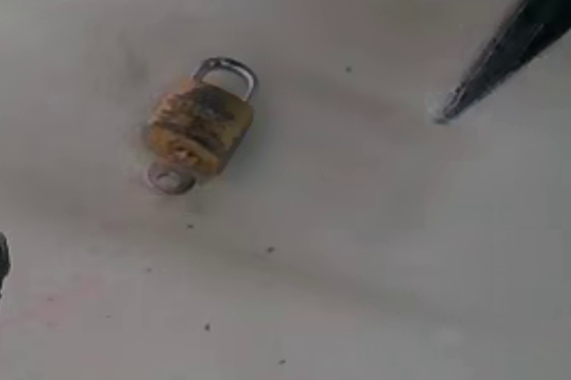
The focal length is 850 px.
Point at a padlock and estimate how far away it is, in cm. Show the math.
Position in the image: (198, 127)
Endpoints: (162, 101), (235, 150)
Apparent size = √((235 − 162)² + (150 − 101)²) = 88 px
True size ≈ 2.3 cm
Distance from the camera = focal length × true size ÷ apparent size = 850 × 2.3 ÷ 88 = 22.2 cm
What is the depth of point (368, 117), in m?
0.246
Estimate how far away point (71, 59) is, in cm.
23.7
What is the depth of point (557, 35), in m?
0.202
